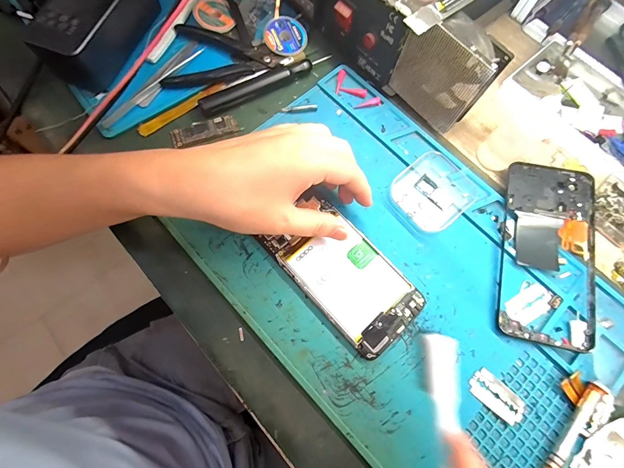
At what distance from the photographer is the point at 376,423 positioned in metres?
0.233

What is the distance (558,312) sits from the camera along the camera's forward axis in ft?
0.864

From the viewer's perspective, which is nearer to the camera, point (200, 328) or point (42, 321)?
point (200, 328)

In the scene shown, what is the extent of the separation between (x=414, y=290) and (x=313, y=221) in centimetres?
10.6

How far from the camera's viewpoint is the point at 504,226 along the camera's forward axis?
0.287m

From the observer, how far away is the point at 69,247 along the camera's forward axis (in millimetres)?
943

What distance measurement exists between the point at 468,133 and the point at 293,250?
8.87 inches

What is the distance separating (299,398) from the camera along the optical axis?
0.780 ft

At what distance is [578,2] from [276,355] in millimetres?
512

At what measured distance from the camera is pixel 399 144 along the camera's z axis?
0.311 metres

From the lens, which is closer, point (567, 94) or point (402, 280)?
point (402, 280)

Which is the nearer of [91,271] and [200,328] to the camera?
[200,328]

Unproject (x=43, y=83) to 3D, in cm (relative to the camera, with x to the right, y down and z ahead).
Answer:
(-26.6, -14.9, 30.5)

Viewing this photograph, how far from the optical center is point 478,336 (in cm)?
25.6

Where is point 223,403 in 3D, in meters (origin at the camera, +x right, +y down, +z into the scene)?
(-0.123, 0.235, 0.430)

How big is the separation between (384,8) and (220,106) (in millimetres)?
169

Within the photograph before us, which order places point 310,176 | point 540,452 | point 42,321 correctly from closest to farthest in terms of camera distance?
1. point 310,176
2. point 540,452
3. point 42,321

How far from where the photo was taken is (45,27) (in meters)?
0.265

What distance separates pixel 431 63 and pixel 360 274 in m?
0.194

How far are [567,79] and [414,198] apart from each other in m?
0.241

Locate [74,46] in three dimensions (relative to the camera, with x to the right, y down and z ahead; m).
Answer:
(-0.201, -0.159, 0.261)

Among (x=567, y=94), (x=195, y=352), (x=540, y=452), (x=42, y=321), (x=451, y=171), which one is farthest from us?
(x=42, y=321)

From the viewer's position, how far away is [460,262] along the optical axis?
10.84 inches
